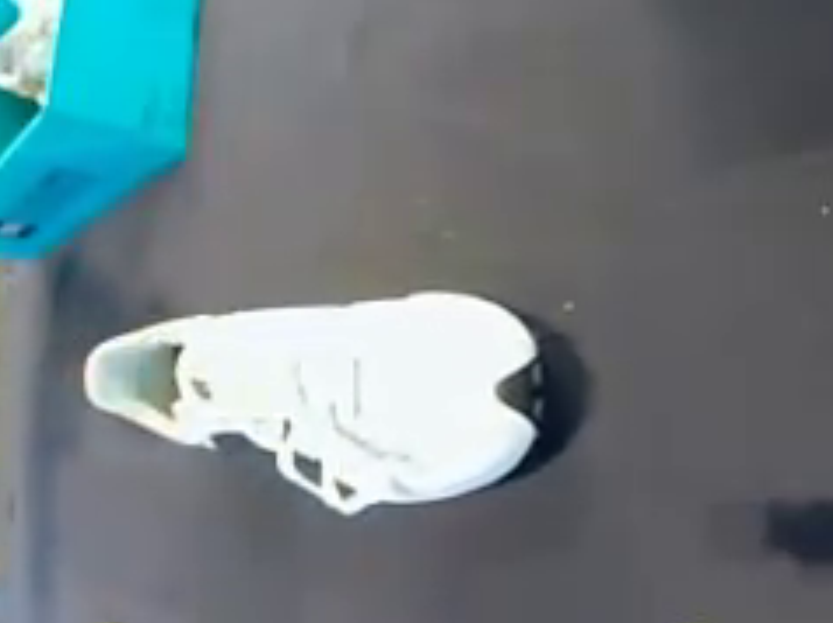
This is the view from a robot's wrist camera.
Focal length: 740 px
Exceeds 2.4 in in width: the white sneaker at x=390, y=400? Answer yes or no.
Yes.

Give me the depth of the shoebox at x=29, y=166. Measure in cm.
57.2 cm.

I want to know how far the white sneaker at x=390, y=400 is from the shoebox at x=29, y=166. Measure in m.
0.443 m.

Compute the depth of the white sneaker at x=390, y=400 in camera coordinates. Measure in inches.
13.4 in.

